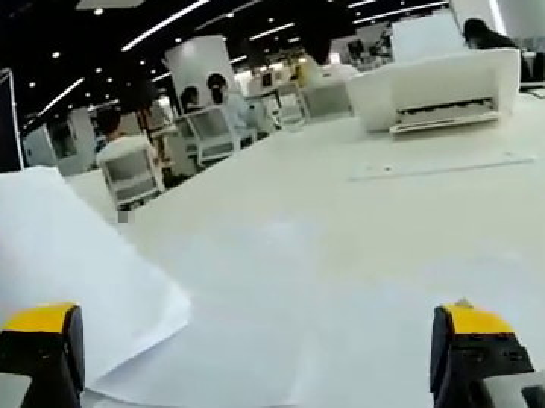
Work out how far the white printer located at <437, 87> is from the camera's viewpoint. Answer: ~61.7cm.
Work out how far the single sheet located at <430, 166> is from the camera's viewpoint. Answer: ~43.7cm.
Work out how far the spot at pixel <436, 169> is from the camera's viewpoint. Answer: ~41.7cm.
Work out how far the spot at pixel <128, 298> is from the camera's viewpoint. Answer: ~24.9cm.
